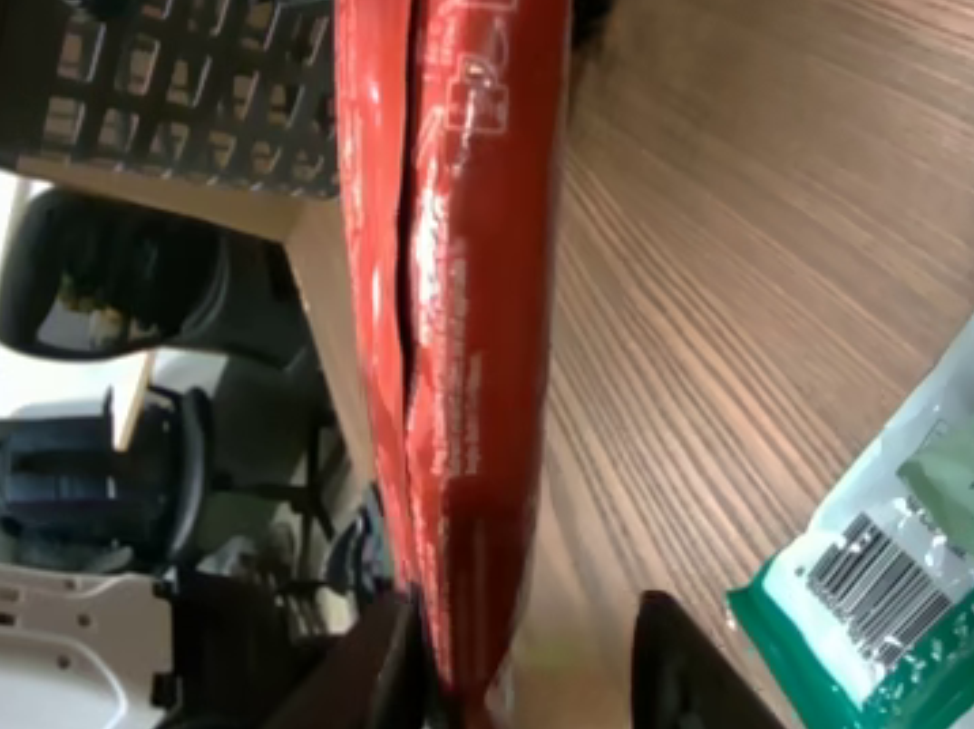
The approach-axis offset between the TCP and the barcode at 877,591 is 5.0 in.
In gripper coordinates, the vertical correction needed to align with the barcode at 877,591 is 4.3 in down.
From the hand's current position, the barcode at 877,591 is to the right.
